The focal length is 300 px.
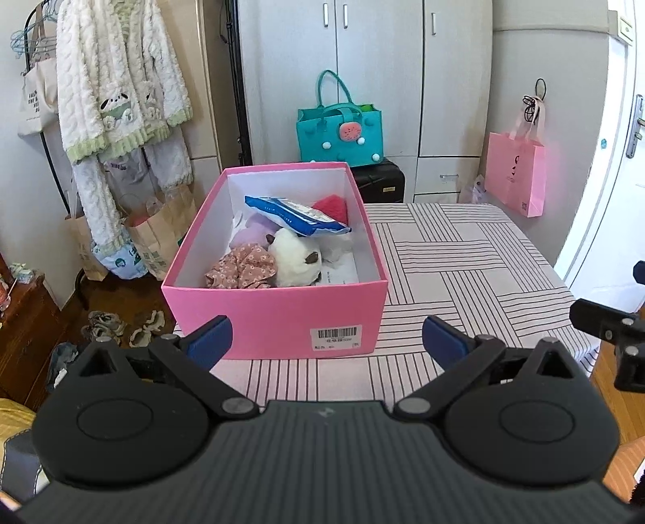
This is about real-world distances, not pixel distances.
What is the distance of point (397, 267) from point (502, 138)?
90.8cm

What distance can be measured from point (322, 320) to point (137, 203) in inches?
55.97

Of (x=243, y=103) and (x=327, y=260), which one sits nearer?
(x=327, y=260)

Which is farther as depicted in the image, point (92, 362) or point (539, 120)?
point (539, 120)

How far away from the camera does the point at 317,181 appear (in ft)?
1.593

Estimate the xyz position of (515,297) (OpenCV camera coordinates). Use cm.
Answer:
(27.7, 7.0, 36.9)

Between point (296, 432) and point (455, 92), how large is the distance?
1353 mm

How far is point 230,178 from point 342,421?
0.475 m

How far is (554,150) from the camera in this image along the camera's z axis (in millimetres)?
756

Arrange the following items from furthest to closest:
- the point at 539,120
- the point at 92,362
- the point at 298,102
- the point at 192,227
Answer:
the point at 298,102
the point at 539,120
the point at 192,227
the point at 92,362

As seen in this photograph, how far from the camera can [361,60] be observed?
0.966 meters

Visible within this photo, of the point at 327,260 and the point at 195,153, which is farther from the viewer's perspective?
the point at 195,153

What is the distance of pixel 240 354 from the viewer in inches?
11.74

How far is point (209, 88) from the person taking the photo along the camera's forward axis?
3.418ft

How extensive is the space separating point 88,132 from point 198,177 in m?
0.693

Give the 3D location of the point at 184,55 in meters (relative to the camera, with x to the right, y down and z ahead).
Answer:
(-0.565, -0.781, 0.932)

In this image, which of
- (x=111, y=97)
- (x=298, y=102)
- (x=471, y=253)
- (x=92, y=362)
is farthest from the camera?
(x=298, y=102)

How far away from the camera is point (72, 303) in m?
1.091

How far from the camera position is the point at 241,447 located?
0.043 meters

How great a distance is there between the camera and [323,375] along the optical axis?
0.961 feet

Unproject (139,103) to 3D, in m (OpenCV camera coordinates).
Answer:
(-0.610, -0.480, 0.769)

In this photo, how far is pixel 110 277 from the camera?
4.494ft

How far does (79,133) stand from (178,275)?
682 mm
